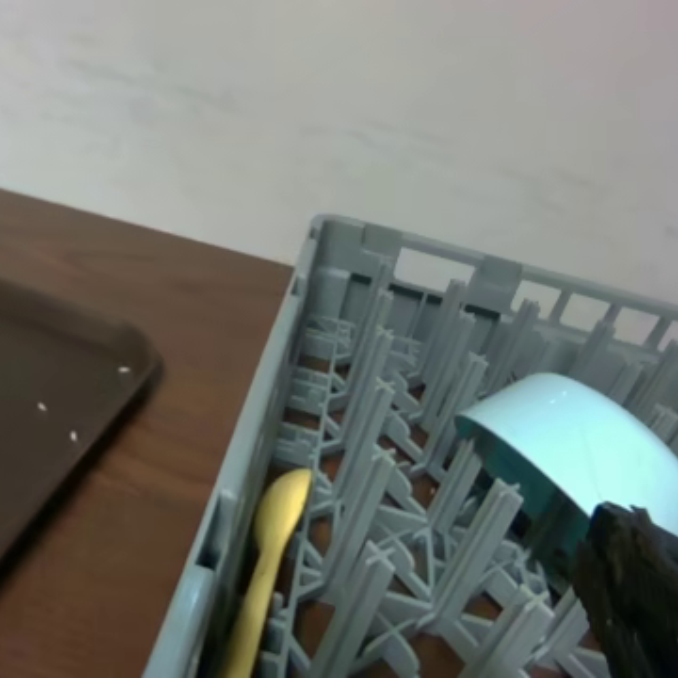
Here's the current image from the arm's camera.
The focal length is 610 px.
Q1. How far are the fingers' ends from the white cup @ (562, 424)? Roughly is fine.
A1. Close to 20 centimetres.

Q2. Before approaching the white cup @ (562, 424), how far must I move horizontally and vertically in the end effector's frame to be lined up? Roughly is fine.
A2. Shift 12 centimetres to the right and 7 centimetres down.

